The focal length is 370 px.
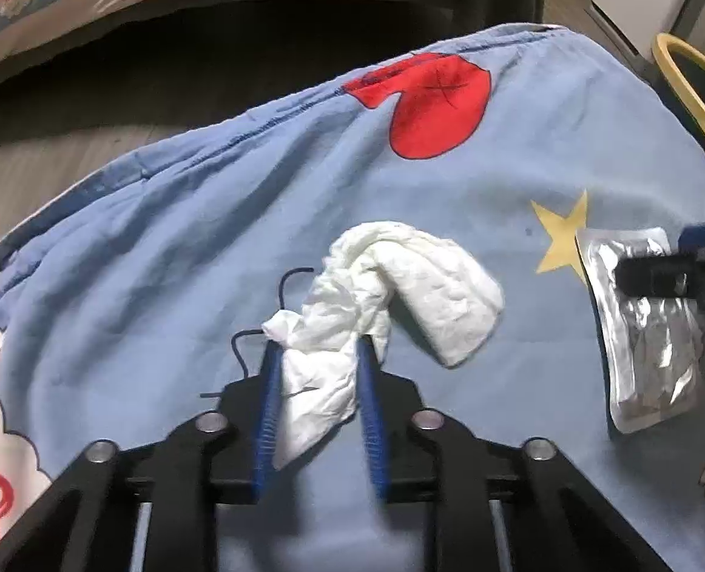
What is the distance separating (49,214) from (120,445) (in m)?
0.107

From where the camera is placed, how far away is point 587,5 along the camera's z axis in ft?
2.514

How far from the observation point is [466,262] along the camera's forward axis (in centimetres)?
12.7

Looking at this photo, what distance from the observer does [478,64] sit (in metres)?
0.184

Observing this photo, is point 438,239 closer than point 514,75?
Yes

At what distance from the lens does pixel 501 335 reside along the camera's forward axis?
0.131 m

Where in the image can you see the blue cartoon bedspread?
[201, 235]

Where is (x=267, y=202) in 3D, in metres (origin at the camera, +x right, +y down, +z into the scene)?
(-0.033, -0.032, 0.140)

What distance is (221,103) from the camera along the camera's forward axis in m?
0.484

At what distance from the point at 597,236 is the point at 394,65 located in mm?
135

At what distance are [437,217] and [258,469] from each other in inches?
4.55

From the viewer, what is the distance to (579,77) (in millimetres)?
196

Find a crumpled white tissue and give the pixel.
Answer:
(419,283)

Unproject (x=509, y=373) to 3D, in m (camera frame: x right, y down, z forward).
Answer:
(0.057, 0.032, 0.125)

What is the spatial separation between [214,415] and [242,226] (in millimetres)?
80

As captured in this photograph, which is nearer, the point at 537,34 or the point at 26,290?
the point at 26,290

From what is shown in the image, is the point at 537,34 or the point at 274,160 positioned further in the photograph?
the point at 537,34

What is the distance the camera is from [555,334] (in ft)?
0.437

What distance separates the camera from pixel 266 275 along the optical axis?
0.436 ft
